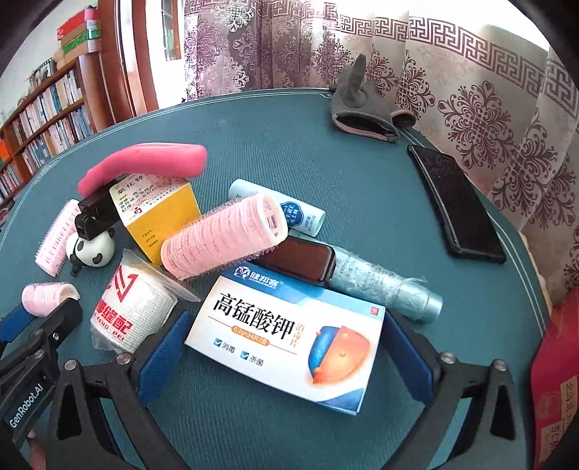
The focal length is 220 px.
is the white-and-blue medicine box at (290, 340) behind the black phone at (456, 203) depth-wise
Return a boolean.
false
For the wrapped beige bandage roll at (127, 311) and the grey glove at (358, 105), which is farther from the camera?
the grey glove
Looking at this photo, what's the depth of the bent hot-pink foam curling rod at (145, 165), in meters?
about 0.103 meters
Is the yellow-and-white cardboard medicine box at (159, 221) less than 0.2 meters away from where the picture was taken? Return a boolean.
true
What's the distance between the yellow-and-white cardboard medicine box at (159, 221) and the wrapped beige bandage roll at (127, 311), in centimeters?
about 5.4 centimeters
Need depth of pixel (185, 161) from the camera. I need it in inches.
about 4.0 inches
